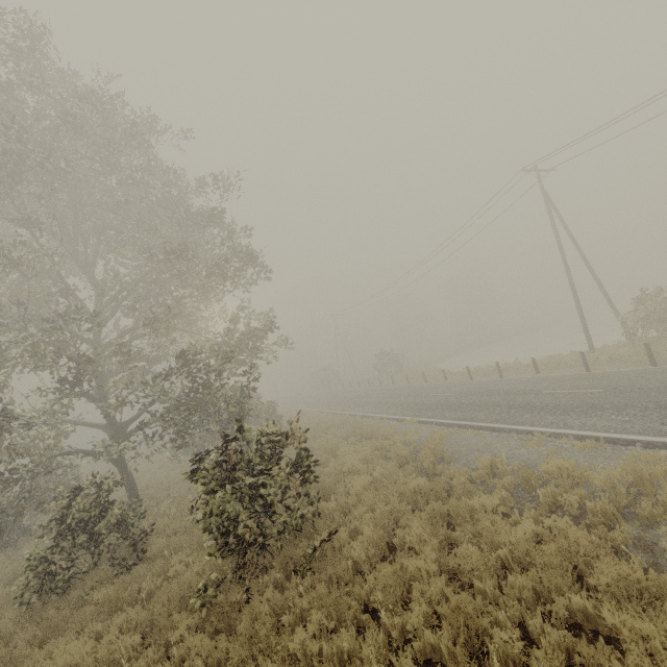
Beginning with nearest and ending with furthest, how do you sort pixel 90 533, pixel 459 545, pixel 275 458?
1. pixel 459 545
2. pixel 275 458
3. pixel 90 533

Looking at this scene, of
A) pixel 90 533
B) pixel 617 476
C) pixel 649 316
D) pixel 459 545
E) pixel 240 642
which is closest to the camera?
pixel 240 642

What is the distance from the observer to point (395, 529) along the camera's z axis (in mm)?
7008

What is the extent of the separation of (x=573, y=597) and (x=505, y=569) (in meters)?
1.33

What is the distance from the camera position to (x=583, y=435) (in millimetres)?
8852

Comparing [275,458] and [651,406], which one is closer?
[275,458]

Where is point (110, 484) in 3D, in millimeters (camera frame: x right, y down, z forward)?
(-6250, 4230, 9367)

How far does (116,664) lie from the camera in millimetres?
5344

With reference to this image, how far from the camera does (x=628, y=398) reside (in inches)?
400

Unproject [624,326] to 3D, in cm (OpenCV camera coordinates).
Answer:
(1597, -37, 1828)

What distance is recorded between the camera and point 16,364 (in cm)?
1162

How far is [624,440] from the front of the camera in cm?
795

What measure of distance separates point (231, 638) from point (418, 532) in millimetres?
3403

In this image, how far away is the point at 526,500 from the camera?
689 cm

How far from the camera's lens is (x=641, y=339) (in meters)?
18.9

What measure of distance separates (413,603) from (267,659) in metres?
2.13

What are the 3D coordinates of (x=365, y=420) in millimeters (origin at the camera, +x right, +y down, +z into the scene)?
(1848, 5060, 19391)

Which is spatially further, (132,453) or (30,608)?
(132,453)

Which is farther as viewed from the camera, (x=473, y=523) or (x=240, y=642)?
(x=473, y=523)

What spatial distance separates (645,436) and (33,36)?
2042 centimetres
